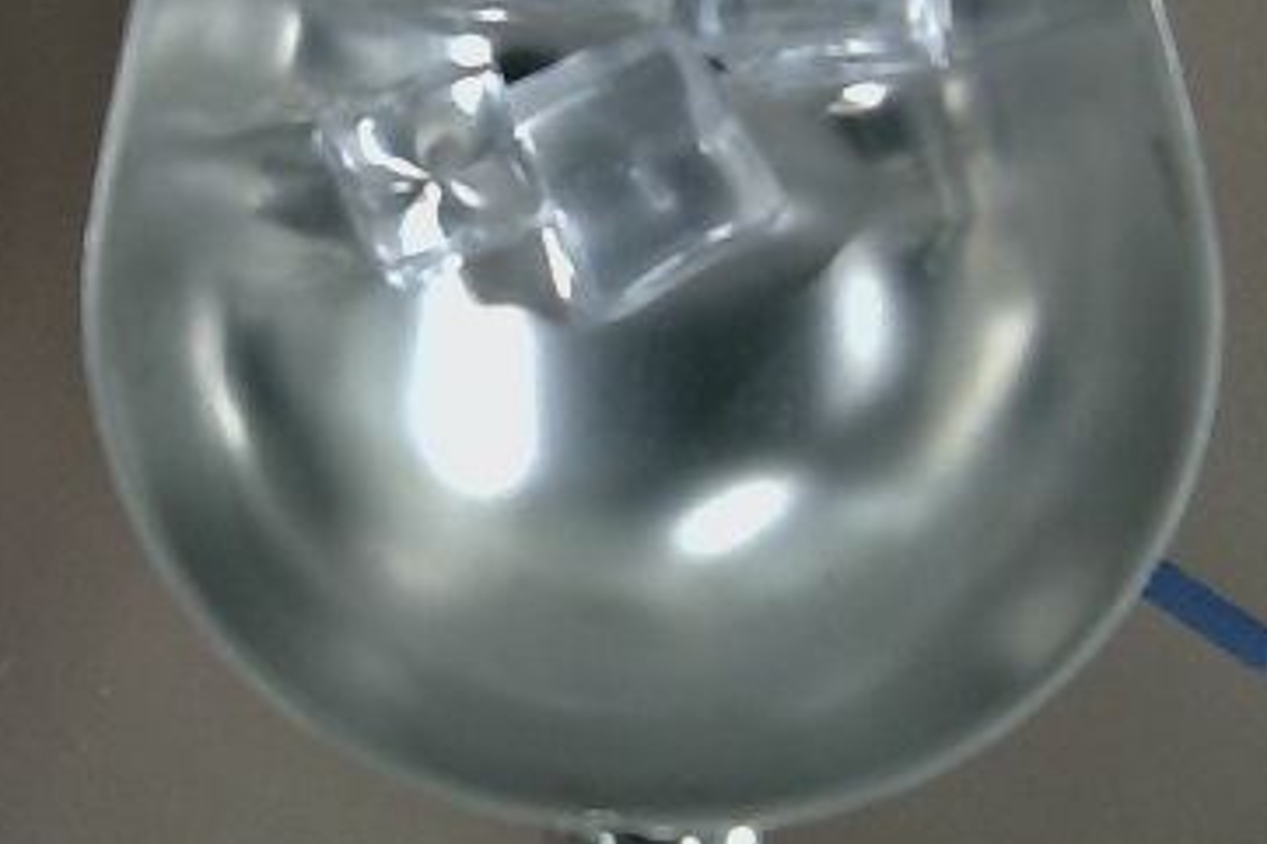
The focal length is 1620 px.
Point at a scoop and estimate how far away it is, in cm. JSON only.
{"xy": [666, 548], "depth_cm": 13.2}
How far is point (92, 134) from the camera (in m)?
0.325
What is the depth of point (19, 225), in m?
0.330
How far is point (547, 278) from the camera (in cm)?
14.1
